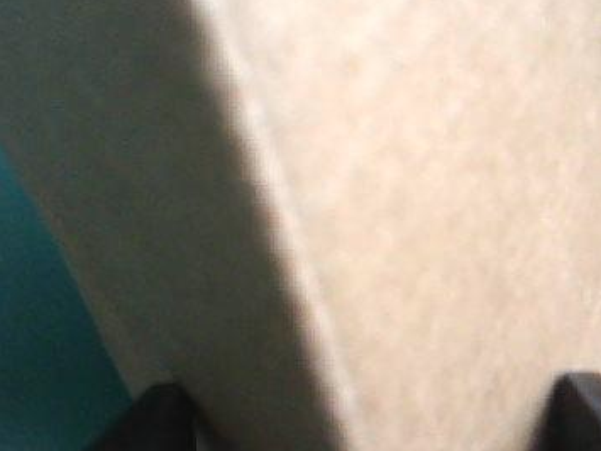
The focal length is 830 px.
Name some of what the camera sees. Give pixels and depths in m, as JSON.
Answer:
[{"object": "thick folded wall", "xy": [427, 194], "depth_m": 0.075}]

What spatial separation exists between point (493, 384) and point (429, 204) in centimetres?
3.1

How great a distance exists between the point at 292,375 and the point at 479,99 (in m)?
0.031

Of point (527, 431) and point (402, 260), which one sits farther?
point (527, 431)

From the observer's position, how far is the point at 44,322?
0.766ft

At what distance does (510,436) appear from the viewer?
4.12 inches

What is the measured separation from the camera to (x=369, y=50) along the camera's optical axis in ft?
0.211

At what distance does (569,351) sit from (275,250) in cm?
6.6

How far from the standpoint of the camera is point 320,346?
70mm

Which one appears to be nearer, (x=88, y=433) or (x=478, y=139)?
(x=478, y=139)

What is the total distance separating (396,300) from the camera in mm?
75

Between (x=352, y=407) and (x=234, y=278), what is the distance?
0.016m

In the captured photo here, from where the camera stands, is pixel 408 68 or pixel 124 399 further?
pixel 124 399

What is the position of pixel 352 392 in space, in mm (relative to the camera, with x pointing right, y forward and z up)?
(5, 74, -15)

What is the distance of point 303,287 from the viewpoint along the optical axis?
6.7 centimetres

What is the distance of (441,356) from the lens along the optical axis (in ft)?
0.278

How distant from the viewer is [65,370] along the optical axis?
9.23 inches

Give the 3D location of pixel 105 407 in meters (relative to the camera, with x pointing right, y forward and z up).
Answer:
(-0.054, 0.239, -0.050)
